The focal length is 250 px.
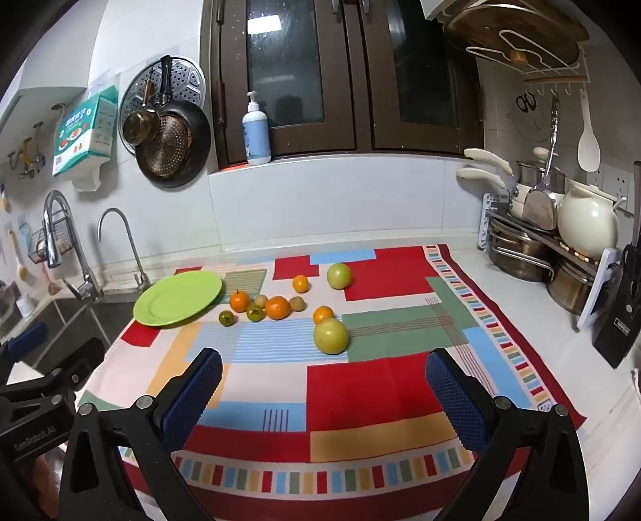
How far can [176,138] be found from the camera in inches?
16.70

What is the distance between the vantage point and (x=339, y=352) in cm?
33.0

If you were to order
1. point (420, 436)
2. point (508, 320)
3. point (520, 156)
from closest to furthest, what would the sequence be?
1. point (420, 436)
2. point (508, 320)
3. point (520, 156)

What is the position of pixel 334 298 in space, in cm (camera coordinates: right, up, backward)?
(1.9, -4.3, -46.1)

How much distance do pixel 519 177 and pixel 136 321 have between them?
0.937 metres

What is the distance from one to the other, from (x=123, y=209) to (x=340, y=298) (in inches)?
26.35

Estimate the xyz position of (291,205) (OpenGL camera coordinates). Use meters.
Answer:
(-0.079, 0.168, -0.570)

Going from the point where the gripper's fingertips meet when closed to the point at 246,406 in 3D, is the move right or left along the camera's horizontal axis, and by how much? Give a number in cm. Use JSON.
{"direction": "left", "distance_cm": 9.5}

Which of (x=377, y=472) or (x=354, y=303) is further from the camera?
(x=354, y=303)

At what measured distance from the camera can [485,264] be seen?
536 mm

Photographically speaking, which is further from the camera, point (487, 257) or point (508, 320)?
point (487, 257)

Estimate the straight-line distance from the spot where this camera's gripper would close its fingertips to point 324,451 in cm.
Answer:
16.3

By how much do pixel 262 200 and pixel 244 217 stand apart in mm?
62

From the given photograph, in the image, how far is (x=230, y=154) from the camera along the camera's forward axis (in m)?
0.560

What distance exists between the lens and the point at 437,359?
0.094 meters

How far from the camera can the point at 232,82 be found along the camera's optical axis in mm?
462

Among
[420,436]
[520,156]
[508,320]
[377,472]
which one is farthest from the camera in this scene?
[520,156]

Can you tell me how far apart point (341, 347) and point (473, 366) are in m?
0.191

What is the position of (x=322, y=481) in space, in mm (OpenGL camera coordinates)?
(-2, -198, -176)

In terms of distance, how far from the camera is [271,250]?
603 millimetres

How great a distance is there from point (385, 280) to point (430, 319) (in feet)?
0.483

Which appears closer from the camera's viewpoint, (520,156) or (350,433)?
(350,433)

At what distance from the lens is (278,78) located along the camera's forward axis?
478 millimetres

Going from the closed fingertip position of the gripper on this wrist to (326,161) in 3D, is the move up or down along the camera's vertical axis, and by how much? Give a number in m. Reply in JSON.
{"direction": "up", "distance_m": 0.298}

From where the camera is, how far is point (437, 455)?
0.183m

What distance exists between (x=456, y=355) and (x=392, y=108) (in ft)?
1.922

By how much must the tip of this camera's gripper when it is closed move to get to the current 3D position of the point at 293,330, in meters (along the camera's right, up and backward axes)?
(-0.050, -0.050, -0.259)
